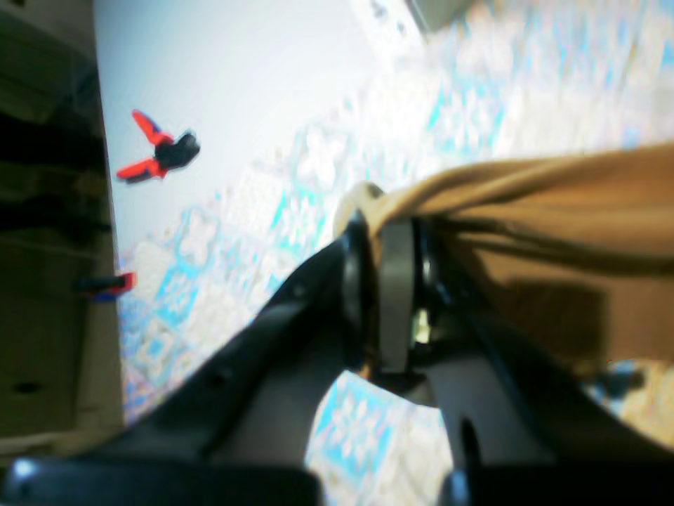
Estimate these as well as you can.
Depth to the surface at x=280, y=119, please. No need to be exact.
around 0.59 m
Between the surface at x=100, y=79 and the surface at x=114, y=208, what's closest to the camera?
the surface at x=114, y=208
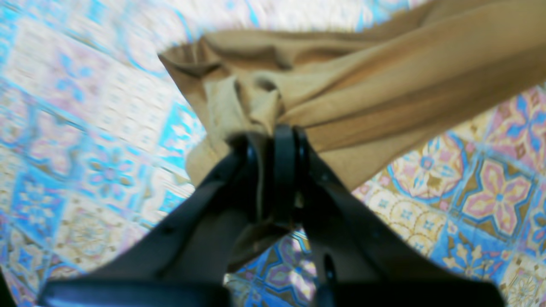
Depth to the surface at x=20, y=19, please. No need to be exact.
around 0.31 m
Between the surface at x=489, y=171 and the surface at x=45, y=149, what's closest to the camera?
the surface at x=489, y=171
